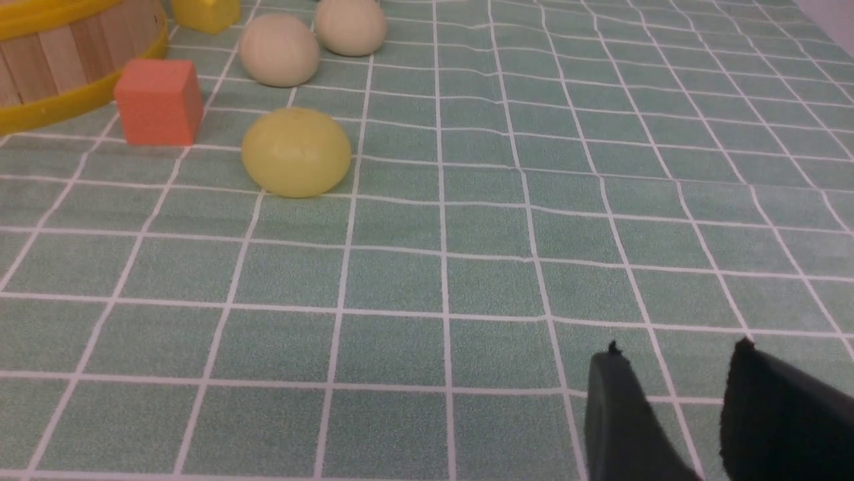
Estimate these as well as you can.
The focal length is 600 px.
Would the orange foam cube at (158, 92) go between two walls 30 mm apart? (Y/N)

N

